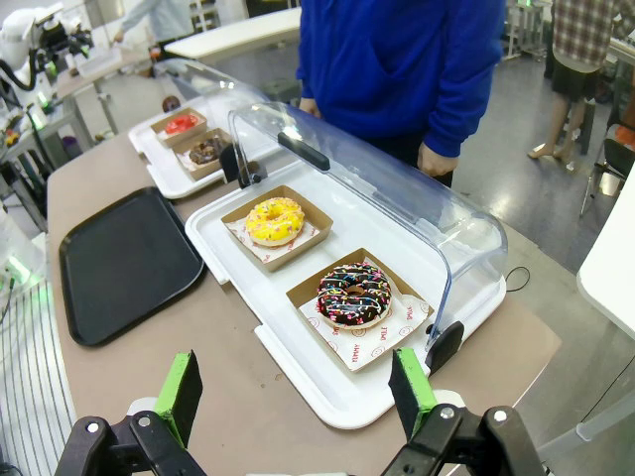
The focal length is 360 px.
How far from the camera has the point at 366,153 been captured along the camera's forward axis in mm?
416

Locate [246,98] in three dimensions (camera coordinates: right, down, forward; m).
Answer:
(-0.130, -0.269, 0.610)

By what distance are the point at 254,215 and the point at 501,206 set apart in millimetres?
1610

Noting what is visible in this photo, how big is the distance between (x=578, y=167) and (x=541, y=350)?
2.225m

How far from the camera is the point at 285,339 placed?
17.45 inches

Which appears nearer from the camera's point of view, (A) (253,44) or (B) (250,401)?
(B) (250,401)

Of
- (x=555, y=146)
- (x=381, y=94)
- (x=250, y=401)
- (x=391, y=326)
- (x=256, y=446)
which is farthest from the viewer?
(x=555, y=146)

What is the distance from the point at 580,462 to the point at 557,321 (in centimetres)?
59.8

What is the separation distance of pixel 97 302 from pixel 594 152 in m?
2.963

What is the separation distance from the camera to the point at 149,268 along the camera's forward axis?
561 mm

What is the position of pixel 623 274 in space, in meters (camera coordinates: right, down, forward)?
(0.519, 0.049, 0.447)

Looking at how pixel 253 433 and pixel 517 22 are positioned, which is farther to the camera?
pixel 517 22

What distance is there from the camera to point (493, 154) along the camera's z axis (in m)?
2.073

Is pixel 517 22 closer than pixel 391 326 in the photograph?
No

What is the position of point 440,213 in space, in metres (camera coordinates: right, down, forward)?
(0.116, -0.030, 0.327)

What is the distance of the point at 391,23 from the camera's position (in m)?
0.535

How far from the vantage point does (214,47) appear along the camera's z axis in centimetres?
137.8

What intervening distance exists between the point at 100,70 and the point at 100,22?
2575 mm

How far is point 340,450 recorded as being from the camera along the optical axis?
0.346 meters

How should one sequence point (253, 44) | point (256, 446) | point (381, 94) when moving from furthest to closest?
point (253, 44) > point (381, 94) > point (256, 446)

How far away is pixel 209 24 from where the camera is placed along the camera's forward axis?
3.324 metres

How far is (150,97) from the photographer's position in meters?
3.260

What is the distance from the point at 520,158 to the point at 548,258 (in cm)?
88.1
